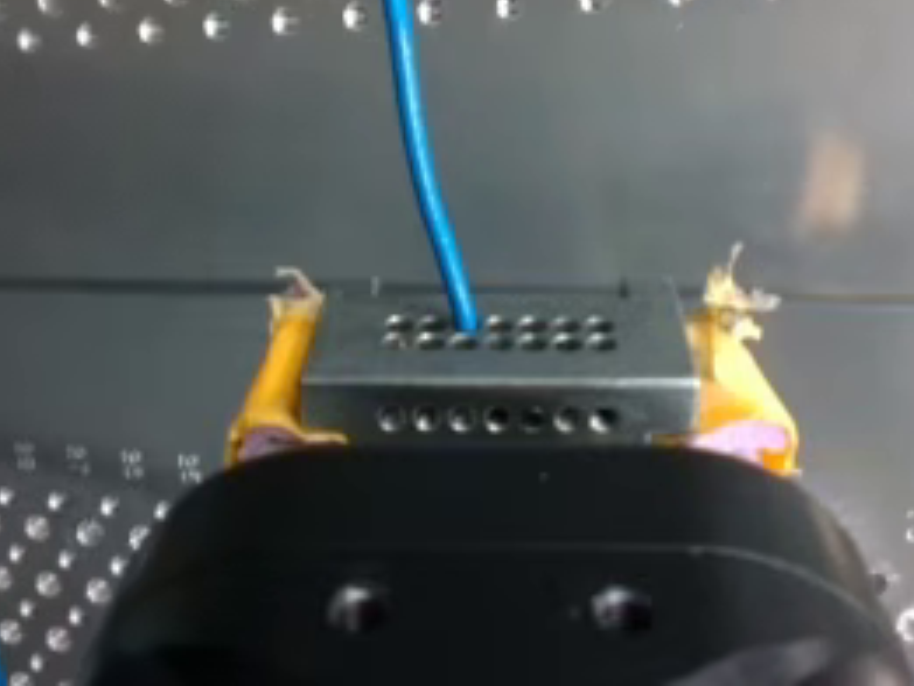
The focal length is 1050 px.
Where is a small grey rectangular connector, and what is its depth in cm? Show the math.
Position in the image: (572, 372)
Opposite edges: (304, 377), (693, 361)
Size in pixels = sqrt((693 - 304)^2 + (377 - 361)^2) = 389 px
Actual size: about 4.2 cm
Distance from the camera = focal length * actual size / size in pixels = 1050 * 4.2 / 389 = 11.3 cm
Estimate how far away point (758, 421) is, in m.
0.115
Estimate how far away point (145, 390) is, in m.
0.306
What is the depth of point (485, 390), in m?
0.111
